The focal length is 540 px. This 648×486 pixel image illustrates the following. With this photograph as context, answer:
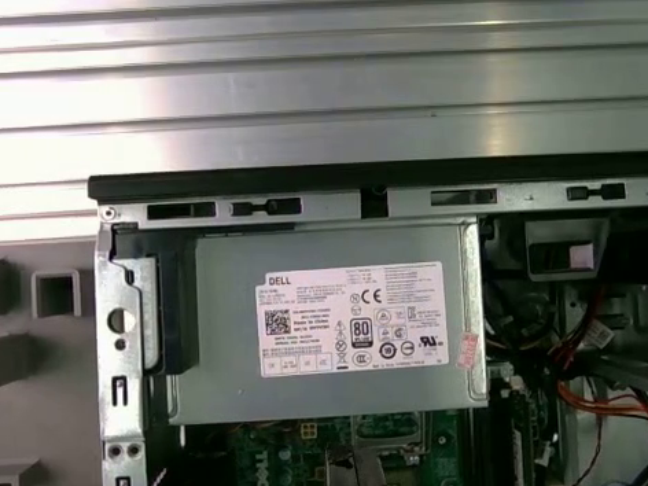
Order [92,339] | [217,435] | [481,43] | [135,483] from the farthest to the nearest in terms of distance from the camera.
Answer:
[481,43] > [92,339] > [217,435] > [135,483]

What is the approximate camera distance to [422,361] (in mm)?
222

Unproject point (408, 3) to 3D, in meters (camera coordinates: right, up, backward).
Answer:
(0.061, 0.173, -0.395)

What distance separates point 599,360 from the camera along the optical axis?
339mm

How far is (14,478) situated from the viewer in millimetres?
340

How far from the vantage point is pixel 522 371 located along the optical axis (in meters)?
0.356

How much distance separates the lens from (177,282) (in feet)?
0.697

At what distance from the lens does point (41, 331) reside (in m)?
0.370

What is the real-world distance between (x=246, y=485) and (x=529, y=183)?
266 mm

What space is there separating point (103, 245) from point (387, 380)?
0.125 metres

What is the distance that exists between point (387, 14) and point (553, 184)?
231mm

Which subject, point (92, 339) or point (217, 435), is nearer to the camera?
point (217, 435)

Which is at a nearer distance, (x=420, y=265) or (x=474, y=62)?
(x=420, y=265)

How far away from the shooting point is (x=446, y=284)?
22.4cm

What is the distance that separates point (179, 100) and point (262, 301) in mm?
222

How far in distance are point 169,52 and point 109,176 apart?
21.0cm

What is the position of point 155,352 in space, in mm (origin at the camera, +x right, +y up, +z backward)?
(-65, -42, -207)

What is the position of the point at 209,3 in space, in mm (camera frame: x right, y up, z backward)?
(-82, 172, -392)

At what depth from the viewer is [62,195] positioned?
1.250ft

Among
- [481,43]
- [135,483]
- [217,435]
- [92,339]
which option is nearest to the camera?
[135,483]

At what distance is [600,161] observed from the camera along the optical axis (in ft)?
0.714

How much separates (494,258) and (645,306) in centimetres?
11.0

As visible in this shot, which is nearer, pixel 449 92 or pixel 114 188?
pixel 114 188
